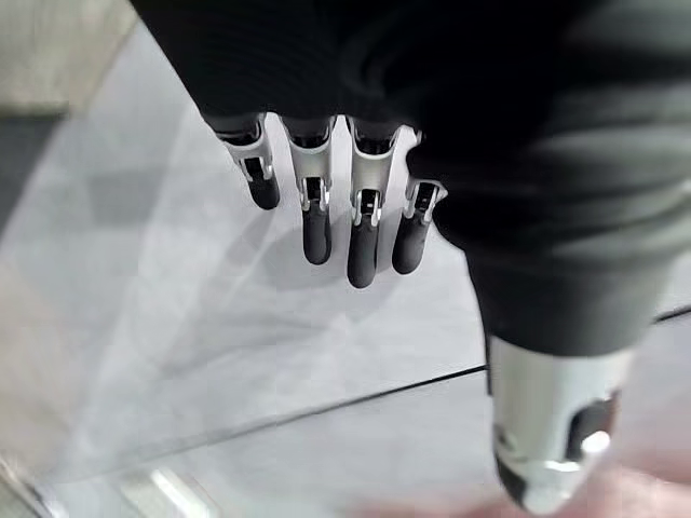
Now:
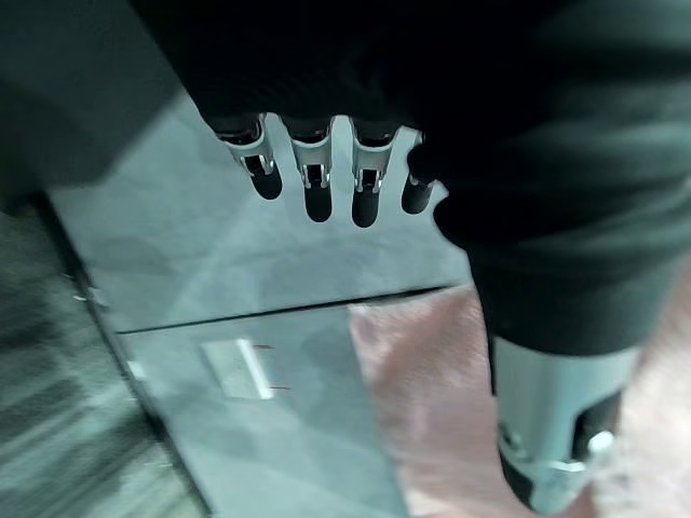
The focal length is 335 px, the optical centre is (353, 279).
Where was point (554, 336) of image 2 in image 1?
on the gripper
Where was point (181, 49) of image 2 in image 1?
on the gripper
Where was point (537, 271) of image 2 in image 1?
on the gripper
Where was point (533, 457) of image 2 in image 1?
on the gripper
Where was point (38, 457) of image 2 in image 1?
out of view
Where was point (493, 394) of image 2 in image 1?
on the gripper
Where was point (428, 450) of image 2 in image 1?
out of view
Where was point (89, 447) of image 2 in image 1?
out of view
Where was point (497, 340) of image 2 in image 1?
on the gripper
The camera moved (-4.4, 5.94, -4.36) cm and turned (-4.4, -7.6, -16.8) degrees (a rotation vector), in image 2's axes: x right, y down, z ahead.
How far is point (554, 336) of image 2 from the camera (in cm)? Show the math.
Same point in image 1: it moves with the camera, so can't triangulate
Estimated depth ≈ 7.4 cm
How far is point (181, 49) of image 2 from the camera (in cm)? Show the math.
Same point in image 1: it moves with the camera, so can't triangulate
Estimated depth ≈ 6.9 cm
